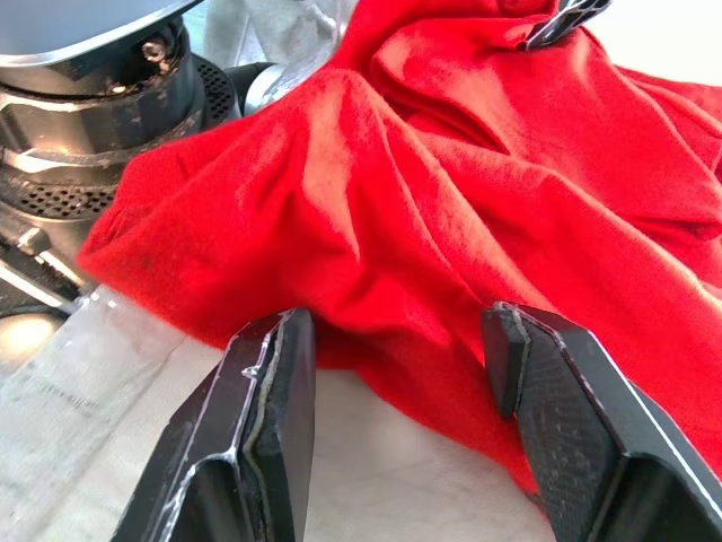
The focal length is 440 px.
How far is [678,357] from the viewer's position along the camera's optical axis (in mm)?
97

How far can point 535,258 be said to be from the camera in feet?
0.372

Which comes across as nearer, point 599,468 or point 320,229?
point 599,468

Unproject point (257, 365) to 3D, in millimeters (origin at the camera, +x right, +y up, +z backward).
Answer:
(-17, -16, -71)

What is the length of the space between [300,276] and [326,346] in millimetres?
16

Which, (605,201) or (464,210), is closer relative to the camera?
(464,210)

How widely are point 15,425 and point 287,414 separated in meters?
0.063

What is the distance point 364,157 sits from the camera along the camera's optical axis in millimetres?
100

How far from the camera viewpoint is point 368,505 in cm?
9.6

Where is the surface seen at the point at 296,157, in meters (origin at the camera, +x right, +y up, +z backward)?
(-0.014, 0.024, -0.094)

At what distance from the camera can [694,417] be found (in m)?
0.095

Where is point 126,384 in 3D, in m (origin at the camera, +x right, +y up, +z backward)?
(-0.052, -0.026, -0.097)

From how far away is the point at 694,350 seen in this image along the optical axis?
96mm

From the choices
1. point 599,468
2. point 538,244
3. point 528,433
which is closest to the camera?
point 599,468

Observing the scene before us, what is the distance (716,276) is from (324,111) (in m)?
0.121

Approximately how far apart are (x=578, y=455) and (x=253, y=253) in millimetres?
68

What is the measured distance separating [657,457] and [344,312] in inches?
2.30

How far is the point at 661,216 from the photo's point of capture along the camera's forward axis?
0.130 m

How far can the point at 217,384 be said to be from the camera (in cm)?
6.8

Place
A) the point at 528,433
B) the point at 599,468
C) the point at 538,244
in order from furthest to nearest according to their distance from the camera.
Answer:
the point at 538,244 → the point at 528,433 → the point at 599,468

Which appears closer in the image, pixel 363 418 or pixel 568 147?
pixel 363 418

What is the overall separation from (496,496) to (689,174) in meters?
0.111

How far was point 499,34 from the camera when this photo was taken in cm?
14.3
